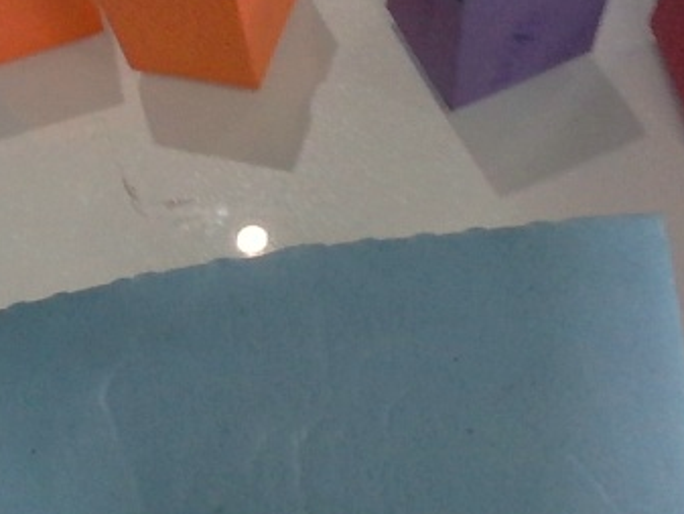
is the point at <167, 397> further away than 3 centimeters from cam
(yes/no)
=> yes
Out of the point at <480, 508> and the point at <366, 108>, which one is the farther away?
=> point at <366, 108>
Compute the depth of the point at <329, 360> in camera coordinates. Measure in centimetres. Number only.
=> 6
